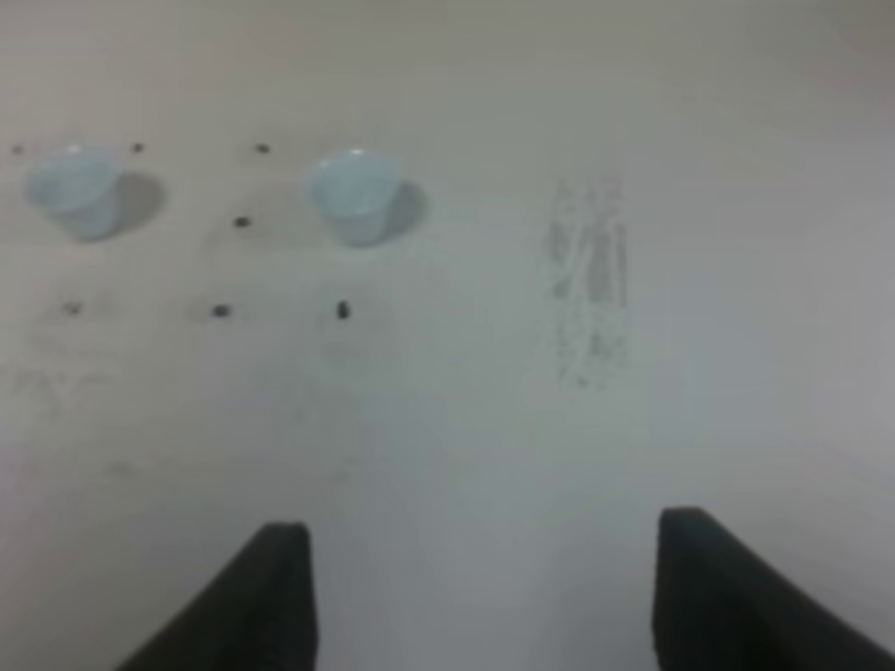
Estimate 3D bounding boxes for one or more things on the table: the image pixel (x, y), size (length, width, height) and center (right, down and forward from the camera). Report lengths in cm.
small white plastic cup: [354, 192], [5.5, 4.6, 4.0], [-5.3, -7.4, 49.3] cm

